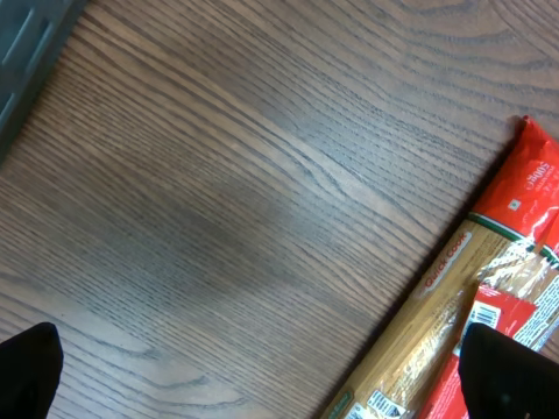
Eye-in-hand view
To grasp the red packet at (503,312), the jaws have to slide right.
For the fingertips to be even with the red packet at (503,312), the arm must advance 9 cm.
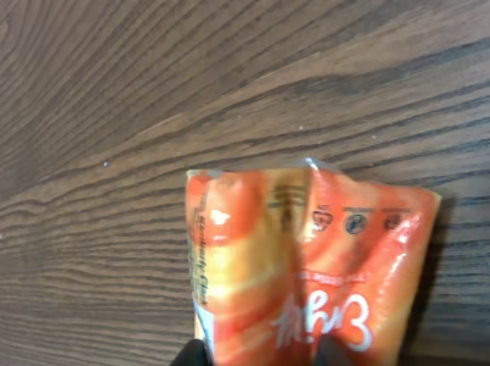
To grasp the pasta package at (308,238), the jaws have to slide right.
